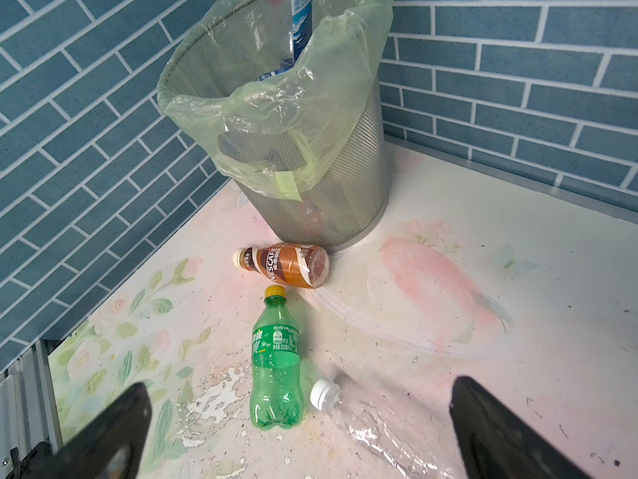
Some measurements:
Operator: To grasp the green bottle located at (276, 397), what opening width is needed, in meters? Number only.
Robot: 0.058
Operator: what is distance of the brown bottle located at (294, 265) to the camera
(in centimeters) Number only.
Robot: 42.5
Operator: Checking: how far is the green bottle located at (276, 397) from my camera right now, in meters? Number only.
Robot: 0.341
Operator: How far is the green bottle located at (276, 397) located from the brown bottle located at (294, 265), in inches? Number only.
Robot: 6.0
